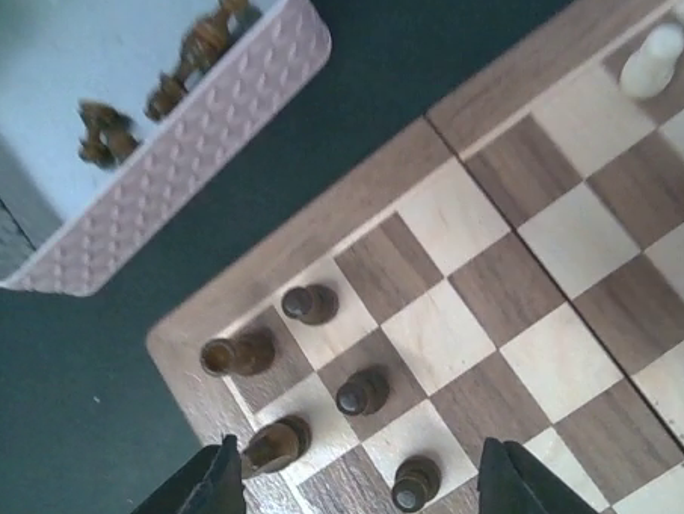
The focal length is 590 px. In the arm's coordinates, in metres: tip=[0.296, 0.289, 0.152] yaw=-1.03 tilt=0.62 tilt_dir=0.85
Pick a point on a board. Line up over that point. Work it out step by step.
Board: pixel (553, 289)
Going straight down, the gripper lands at: (432, 406)
Offset right in the picture ≈ 0.042 m
Offset up in the picture ≈ 0.040 m
Picture right, in the arm's axes = (cos(yaw), sin(yaw)) = (cos(-1.03), sin(-1.03)) = (0.515, -0.857)
Picture up, in the arm's axes = (-sin(yaw), cos(yaw)) = (0.857, 0.515)
Move = offset right * picture right + offset up * picture up = 0.042 * (0.515, -0.857) + 0.040 * (0.857, 0.515) = (0.056, -0.015) m
Goal = tip + move = (0.296, 0.289) + (0.056, -0.015) = (0.352, 0.274) m
Distance to move = sqrt(0.056^2 + (-0.015)^2) = 0.058 m
Lined up to begin with (within 0.02 m)? 0.058 >= 0.02, so no
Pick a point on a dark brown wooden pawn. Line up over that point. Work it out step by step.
Dark brown wooden pawn: pixel (415, 489)
Going straight down, the gripper lands at: (432, 406)
Offset right in the picture ≈ -0.003 m
Offset up in the picture ≈ -0.023 m
Picture right, in the arm's axes = (cos(yaw), sin(yaw)) = (cos(-1.03), sin(-1.03)) = (0.515, -0.857)
Picture up, in the arm's axes = (-sin(yaw), cos(yaw)) = (0.857, 0.515)
Move = offset right * picture right + offset up * picture up = -0.003 * (0.515, -0.857) + (-0.023) * (0.857, 0.515) = (-0.021, -0.009) m
Goal = tip + move = (0.296, 0.289) + (-0.021, -0.009) = (0.275, 0.280) m
Distance to move = sqrt((-0.021)^2 + (-0.009)^2) = 0.023 m
Lined up to begin with (within 0.02 m)? 0.023 >= 0.02, so no
